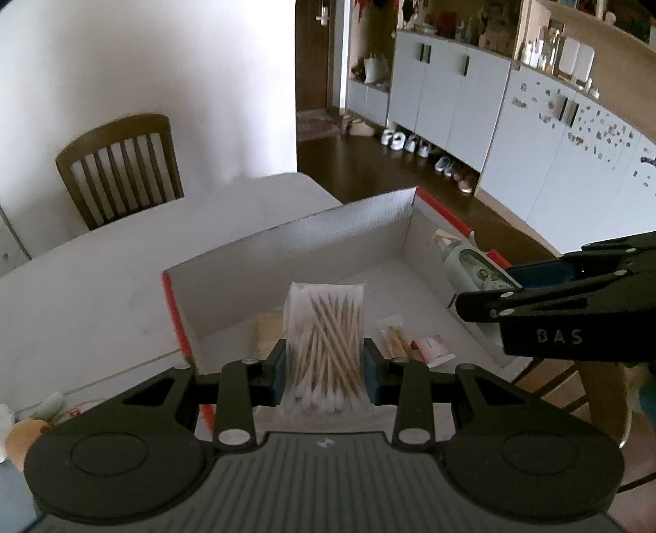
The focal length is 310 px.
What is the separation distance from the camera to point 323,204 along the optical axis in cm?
48.3

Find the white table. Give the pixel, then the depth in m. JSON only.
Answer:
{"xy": [103, 279], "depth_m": 0.364}

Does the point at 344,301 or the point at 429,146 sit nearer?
the point at 344,301

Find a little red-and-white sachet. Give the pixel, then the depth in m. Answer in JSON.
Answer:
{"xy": [435, 349], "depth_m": 0.282}

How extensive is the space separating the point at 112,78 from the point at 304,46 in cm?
218.9

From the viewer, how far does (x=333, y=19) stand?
2110 mm

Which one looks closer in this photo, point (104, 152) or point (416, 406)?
point (416, 406)

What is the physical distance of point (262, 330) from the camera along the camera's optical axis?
0.977 feet

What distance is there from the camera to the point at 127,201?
0.976 metres

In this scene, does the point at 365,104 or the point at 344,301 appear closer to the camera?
the point at 344,301

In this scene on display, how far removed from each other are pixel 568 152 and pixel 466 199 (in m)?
0.819

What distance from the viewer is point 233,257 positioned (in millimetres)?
266

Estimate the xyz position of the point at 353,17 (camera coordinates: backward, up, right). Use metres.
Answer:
(-2.019, 2.302, 0.260)

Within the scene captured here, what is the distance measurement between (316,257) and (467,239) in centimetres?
15.7

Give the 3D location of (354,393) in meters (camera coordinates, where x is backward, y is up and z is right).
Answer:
(-0.134, -0.054, 0.014)

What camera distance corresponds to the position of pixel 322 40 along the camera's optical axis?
226.5cm

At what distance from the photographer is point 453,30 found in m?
1.592

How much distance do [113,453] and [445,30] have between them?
266.3 cm

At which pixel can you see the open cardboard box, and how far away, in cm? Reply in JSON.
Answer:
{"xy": [287, 234], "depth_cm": 28.2}

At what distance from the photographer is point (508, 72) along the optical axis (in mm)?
1218
